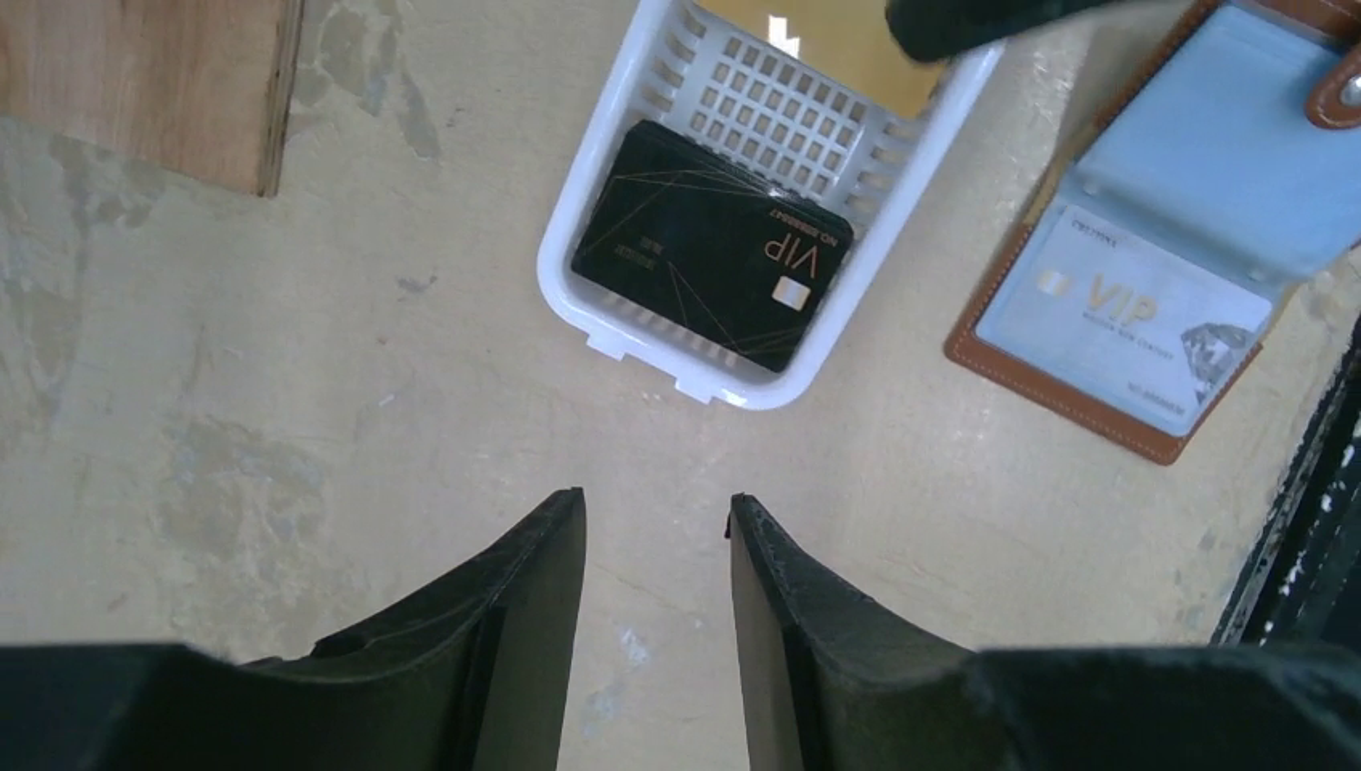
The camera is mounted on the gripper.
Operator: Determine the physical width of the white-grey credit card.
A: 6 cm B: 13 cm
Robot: A
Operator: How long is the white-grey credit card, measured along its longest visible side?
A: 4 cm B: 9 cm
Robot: B
